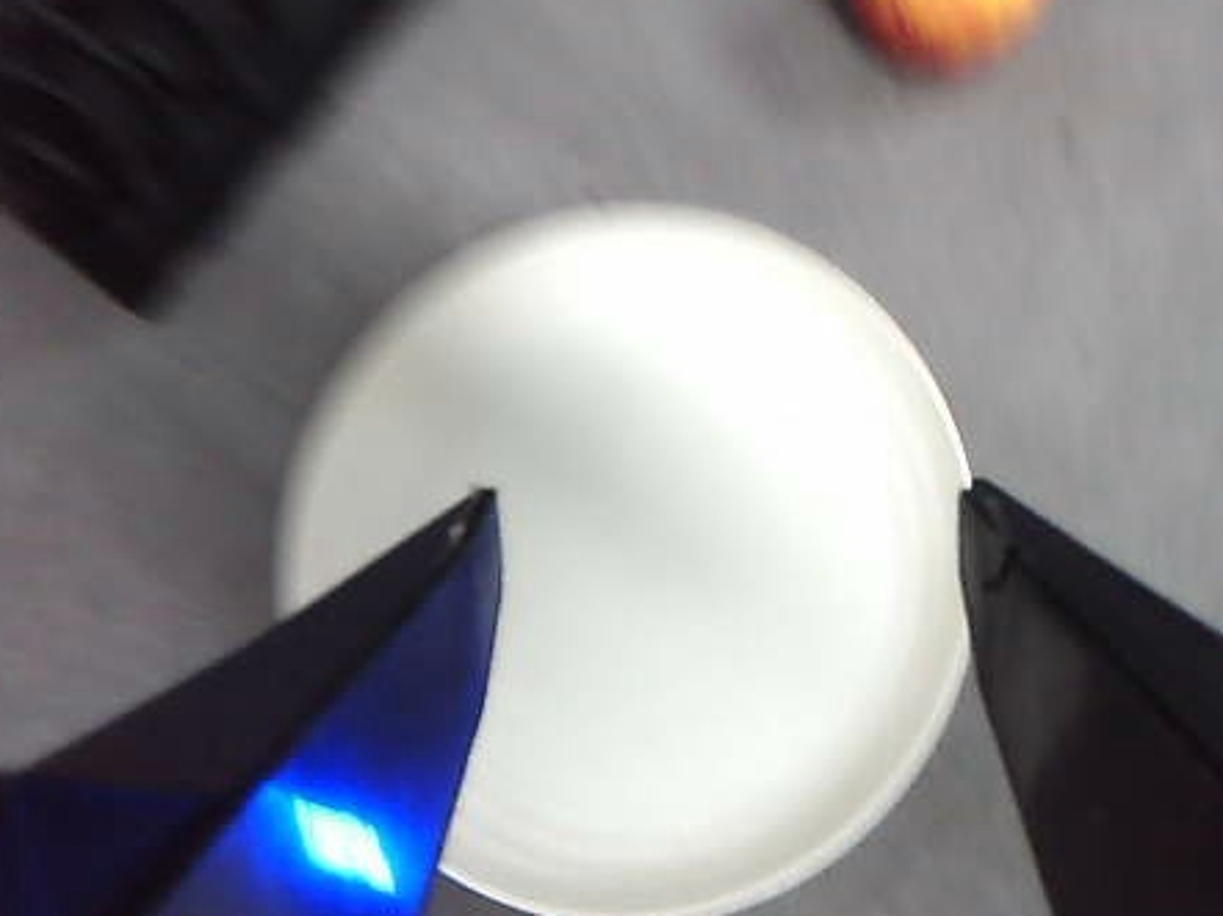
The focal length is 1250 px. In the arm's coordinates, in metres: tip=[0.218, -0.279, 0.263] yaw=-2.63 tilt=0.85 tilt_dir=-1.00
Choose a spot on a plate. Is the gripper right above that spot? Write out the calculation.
Plate: at (715, 444)
Going straight down, the gripper lands at: (801, 794)
Offset right in the picture ≈ -0.024 m
Offset up in the picture ≈ 0.103 m
Picture right, in the arm's axes = (cos(yaw), sin(yaw)) = (cos(-2.63), sin(-2.63)) = (-0.872, -0.490)
Picture up, in the arm's axes = (-sin(yaw), cos(yaw)) = (0.490, -0.872)
Move = offset right * picture right + offset up * picture up = -0.024 * (-0.872, -0.490) + 0.103 * (0.490, -0.872) = (0.071, -0.078) m
New position = tip + move = (0.218, -0.279) + (0.071, -0.078) = (0.289, -0.357) m
Distance to move = sqrt(0.071^2 + (-0.078)^2) = 0.105 m
Lined up (within 0.02 m)? 0.105 >= 0.02, so no
